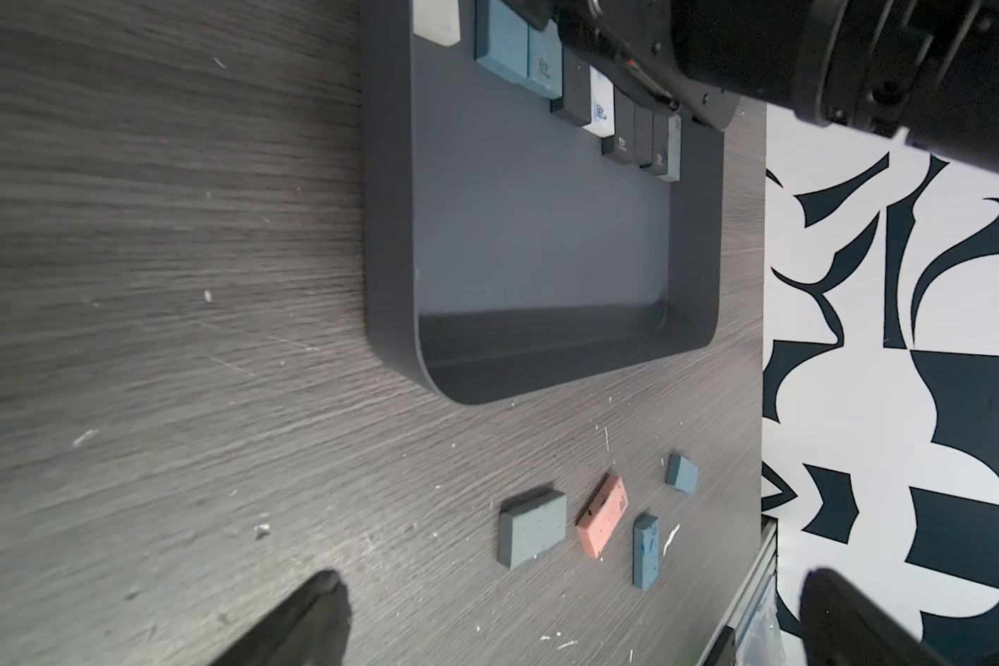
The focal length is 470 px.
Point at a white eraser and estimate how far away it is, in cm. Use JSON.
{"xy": [428, 25], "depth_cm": 18.2}
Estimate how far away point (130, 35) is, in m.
0.12
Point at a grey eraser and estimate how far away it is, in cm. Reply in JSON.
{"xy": [532, 528], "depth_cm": 24.9}
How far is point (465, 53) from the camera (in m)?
0.20
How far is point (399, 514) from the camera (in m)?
0.19
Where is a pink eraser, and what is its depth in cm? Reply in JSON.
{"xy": [607, 508], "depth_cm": 31.0}
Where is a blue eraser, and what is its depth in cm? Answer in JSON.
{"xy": [645, 528], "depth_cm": 36.0}
